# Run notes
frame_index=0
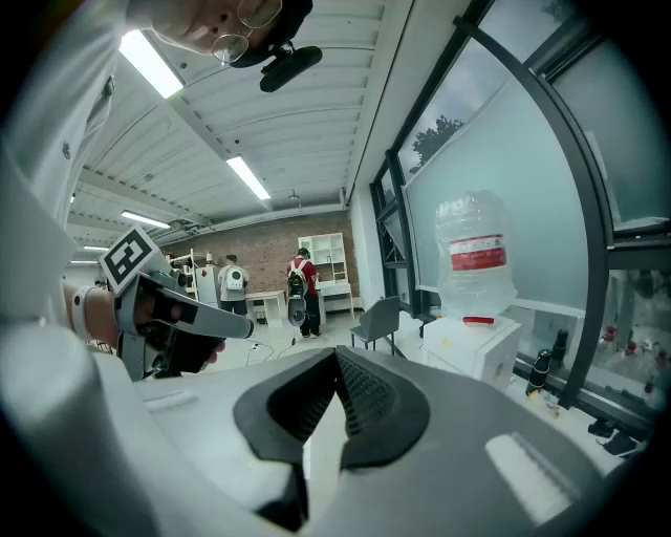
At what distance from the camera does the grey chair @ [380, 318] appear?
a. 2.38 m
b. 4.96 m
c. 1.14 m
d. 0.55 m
c.
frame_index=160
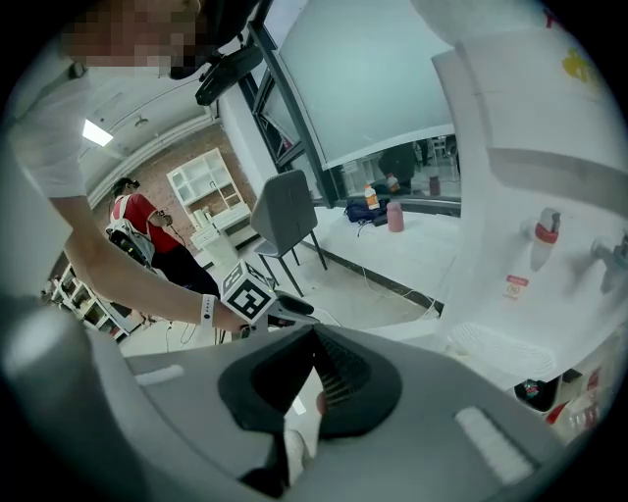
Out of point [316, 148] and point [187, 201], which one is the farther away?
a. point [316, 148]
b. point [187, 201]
b.
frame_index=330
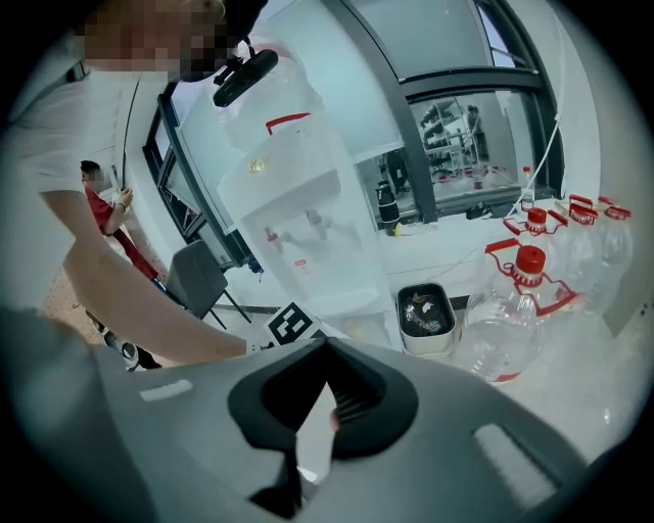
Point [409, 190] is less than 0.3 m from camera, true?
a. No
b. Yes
a.
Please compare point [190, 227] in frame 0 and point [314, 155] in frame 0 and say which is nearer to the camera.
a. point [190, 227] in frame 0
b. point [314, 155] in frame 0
b.
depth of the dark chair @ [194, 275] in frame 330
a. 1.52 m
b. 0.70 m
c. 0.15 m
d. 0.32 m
b.
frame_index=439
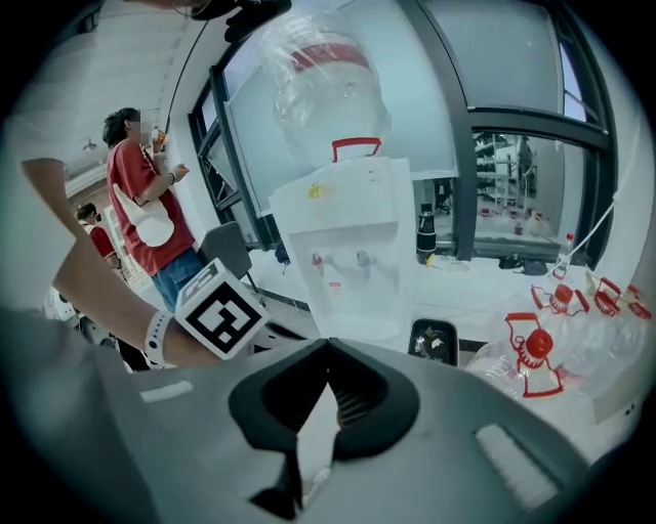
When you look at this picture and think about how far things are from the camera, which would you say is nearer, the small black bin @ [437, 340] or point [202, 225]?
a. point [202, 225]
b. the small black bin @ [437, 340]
b.
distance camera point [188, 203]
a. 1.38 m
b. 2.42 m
a.
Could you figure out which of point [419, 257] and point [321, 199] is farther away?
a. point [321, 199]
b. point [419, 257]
b.
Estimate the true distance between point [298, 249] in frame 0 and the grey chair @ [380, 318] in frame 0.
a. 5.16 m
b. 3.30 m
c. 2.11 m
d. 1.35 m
c.
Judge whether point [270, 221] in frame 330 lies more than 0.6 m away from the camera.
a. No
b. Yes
a.
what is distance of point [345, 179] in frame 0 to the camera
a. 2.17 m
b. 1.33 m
a.
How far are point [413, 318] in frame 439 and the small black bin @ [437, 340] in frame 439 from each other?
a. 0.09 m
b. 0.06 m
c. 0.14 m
c.
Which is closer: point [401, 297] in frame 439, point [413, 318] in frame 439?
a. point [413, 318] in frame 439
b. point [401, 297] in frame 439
b.
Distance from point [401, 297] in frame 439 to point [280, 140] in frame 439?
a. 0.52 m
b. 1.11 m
b.
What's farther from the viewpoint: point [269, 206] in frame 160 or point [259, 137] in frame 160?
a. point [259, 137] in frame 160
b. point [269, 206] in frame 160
a.
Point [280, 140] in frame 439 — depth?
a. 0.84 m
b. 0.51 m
a.
